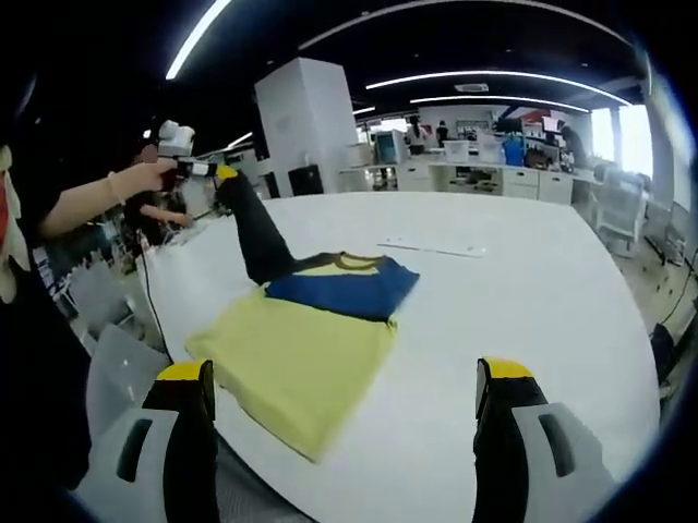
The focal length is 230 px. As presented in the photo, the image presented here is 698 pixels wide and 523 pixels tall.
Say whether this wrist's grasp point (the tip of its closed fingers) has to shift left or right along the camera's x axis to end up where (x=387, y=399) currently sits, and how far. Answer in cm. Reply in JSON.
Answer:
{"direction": "right", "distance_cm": 4.2}

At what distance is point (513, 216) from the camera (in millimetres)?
647

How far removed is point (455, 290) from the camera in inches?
15.83

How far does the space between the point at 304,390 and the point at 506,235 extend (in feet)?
2.056

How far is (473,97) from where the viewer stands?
4.433 metres

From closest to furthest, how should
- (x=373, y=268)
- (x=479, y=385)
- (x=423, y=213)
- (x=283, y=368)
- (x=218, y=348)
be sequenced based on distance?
(x=479, y=385)
(x=283, y=368)
(x=218, y=348)
(x=373, y=268)
(x=423, y=213)

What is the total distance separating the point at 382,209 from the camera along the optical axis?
0.916 m

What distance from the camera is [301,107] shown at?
2.553 meters

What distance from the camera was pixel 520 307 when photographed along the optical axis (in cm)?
31.2

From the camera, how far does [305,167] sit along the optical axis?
2.762 m

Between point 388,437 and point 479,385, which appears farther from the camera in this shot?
point 388,437

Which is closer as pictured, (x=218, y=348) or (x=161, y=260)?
(x=218, y=348)

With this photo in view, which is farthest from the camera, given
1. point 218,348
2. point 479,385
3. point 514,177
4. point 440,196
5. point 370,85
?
point 370,85

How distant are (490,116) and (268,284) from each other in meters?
7.180

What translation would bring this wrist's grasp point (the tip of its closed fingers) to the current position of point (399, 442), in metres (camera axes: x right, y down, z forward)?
(0.049, 0.143, 0.063)

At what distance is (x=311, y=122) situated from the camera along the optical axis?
2620 millimetres

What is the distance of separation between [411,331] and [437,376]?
9.3 centimetres

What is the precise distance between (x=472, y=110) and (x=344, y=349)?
725.9 cm

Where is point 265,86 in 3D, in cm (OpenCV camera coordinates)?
(-120.1, -266.6, 259.9)

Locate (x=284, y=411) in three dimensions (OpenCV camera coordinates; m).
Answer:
(-0.079, 0.195, 0.250)

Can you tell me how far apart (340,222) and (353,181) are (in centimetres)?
268.8

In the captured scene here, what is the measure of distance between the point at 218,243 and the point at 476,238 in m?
1.057

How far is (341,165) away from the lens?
311.4 centimetres

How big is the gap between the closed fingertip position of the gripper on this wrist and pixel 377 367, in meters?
0.192

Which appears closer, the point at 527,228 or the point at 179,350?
the point at 179,350

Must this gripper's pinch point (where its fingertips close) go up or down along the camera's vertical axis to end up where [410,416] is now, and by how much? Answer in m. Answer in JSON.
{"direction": "down", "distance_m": 0.125}

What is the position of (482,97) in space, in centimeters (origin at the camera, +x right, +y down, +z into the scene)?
(377.9, -453.3, 427.3)
